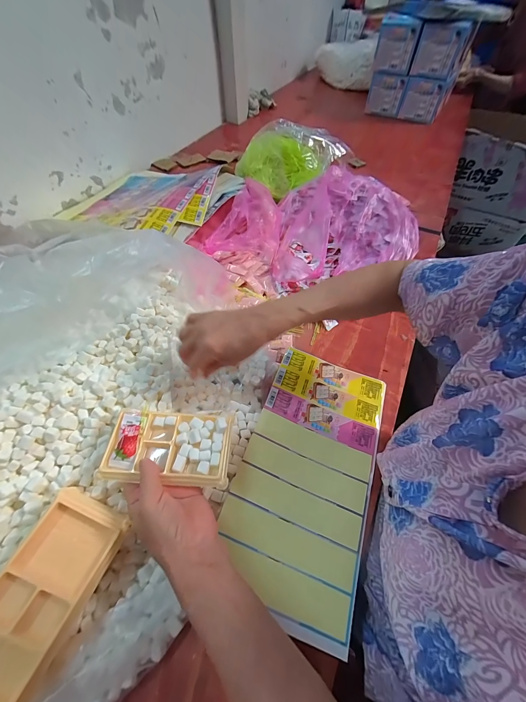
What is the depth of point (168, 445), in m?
0.29
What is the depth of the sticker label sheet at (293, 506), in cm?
36.9
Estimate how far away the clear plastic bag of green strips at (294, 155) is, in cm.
67.9
